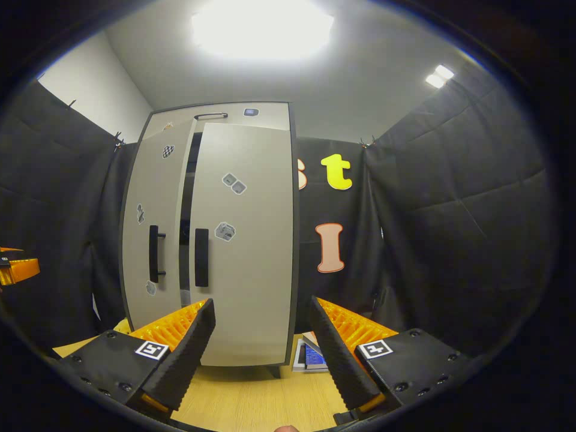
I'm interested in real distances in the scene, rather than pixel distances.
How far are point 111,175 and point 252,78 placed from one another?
4.956 feet

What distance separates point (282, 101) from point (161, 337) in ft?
2.474

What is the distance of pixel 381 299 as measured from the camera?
0.939 m

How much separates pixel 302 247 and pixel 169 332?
1.016 metres

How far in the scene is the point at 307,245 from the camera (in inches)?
42.38

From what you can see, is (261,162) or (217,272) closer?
(217,272)

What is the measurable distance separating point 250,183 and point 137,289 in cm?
46.8

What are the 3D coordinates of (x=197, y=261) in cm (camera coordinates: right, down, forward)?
(-19.9, 11.5, 38.0)

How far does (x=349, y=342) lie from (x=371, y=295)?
1.129m

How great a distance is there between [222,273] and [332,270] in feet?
2.581

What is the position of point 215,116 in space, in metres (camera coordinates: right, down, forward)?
(-0.229, -0.383, 0.527)

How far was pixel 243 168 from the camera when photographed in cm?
46.5

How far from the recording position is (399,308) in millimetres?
793

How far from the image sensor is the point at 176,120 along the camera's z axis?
51.0 centimetres

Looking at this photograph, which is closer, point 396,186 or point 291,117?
point 291,117

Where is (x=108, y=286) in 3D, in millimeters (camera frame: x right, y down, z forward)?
(-1119, 513, 723)

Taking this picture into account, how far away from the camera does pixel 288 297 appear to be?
0.463m

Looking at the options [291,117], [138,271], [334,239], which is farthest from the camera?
[334,239]

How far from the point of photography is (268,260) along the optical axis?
0.457 metres

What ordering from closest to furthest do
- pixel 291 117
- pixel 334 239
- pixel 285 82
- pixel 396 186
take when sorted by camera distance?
pixel 291 117 → pixel 396 186 → pixel 334 239 → pixel 285 82

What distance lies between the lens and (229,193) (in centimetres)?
44.3

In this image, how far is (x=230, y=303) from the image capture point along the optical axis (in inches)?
16.11
